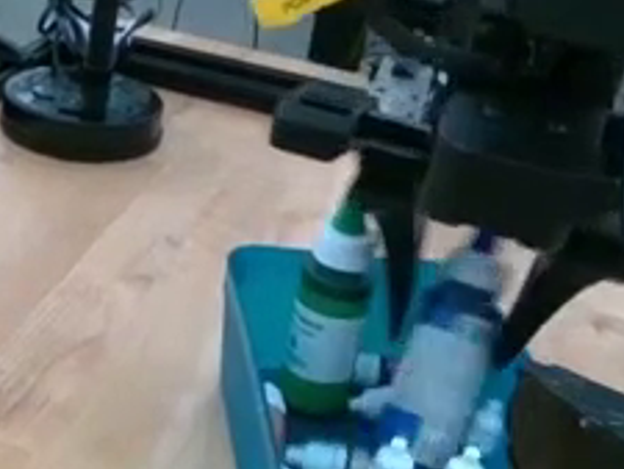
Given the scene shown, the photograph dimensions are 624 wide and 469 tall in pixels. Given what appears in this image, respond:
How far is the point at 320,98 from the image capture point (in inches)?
14.84

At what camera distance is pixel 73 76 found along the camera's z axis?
70.5 centimetres

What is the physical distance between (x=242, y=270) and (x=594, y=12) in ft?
0.717

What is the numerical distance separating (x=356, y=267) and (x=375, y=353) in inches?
2.14

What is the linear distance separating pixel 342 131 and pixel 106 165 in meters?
0.331

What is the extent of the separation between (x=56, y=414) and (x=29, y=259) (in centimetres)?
14.1

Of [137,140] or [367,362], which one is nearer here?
[367,362]

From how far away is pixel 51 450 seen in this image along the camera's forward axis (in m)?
0.380

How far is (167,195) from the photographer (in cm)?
62.2

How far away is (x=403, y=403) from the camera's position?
0.377 metres

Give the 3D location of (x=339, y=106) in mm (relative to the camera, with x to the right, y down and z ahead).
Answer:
(10, -52, 376)

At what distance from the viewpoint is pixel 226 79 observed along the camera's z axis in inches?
32.09

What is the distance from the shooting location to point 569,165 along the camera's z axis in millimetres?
291

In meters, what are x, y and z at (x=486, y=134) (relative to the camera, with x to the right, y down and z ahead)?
(0.053, -0.031, 0.297)

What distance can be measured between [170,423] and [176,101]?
427 millimetres

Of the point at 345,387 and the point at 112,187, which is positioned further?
the point at 112,187

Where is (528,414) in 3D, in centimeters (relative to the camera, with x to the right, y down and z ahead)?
(2.3, 2.0, 10.5)

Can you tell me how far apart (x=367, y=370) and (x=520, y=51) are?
171 mm

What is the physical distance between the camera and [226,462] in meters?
0.403

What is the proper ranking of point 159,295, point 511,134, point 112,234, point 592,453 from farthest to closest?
point 112,234
point 159,295
point 511,134
point 592,453

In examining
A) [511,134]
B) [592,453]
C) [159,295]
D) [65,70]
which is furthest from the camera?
[65,70]

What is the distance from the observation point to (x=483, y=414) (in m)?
0.394
